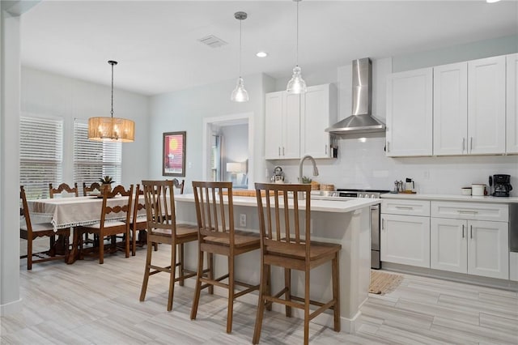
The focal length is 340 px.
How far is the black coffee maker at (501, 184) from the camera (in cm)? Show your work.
Opposite edges: (488, 185), (511, 185)
True size ≈ 26.1 cm
Size in pixels = 511 − 488 = 23 px
Distance from the camera = focal length × true size / size in pixels = 340 × 26.1 / 23 = 385.8 cm
